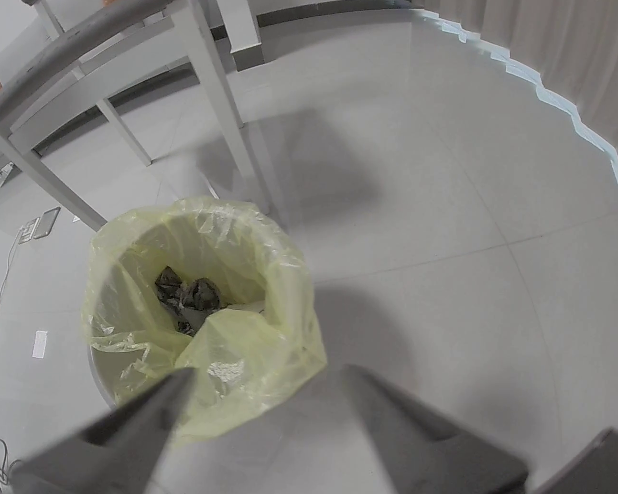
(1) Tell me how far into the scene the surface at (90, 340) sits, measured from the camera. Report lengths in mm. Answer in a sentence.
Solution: The depth of the surface at (90, 340) is 182 millimeters.
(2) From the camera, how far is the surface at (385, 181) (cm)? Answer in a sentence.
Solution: From the lens, the surface at (385, 181) is about 54.8 centimeters away.
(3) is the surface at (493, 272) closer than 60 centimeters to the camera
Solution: Yes
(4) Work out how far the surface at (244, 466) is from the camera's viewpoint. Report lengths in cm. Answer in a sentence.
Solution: The distance between the lens and the surface at (244, 466) is 30.7 centimeters.
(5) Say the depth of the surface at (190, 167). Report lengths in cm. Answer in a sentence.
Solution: In this image, the depth of the surface at (190, 167) is roughly 64.7 centimeters.
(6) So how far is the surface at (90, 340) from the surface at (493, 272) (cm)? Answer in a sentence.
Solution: A straight line from the surface at (90, 340) to the surface at (493, 272) would be 62.3 centimeters long.
